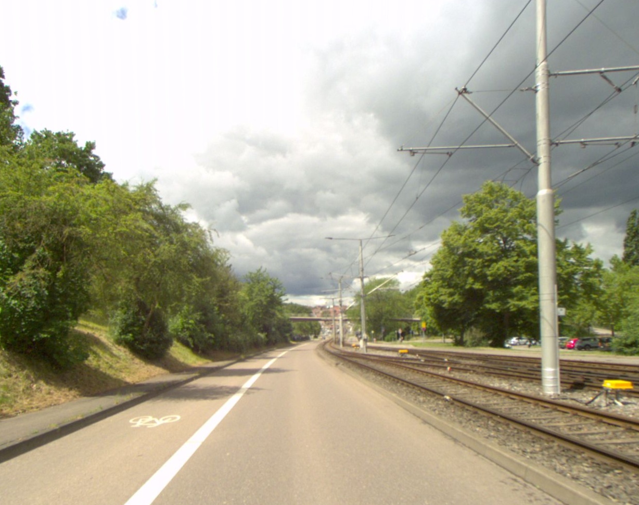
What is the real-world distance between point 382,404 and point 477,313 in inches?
1793

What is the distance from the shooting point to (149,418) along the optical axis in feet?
32.2

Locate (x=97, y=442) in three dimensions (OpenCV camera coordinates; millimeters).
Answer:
(-3831, 3225, 7425)

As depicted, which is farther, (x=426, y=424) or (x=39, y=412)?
(x=39, y=412)

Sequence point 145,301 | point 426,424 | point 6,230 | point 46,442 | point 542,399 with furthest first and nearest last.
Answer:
point 145,301
point 6,230
point 542,399
point 426,424
point 46,442

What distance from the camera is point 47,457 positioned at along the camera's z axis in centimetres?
639

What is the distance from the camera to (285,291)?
6427 centimetres

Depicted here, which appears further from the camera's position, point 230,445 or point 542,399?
point 542,399

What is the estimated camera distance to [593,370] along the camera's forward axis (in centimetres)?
1651

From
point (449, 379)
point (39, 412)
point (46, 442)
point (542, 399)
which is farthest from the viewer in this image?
point (449, 379)

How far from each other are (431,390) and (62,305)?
35.6ft

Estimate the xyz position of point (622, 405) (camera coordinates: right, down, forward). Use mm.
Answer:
(5754, 2946, 9113)

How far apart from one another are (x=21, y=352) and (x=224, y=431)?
7.46 m

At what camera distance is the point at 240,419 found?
31.2 feet

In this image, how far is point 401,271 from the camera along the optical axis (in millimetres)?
46164

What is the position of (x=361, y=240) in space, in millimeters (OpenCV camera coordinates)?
(3743, -870, 45814)

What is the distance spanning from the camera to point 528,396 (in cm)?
1184

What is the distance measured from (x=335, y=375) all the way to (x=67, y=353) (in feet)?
35.0

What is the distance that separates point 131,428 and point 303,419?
3.47 m

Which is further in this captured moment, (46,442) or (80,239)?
(80,239)

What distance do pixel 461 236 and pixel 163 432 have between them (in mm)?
39243

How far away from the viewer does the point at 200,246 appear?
823 inches

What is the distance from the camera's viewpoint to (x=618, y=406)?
9.13m
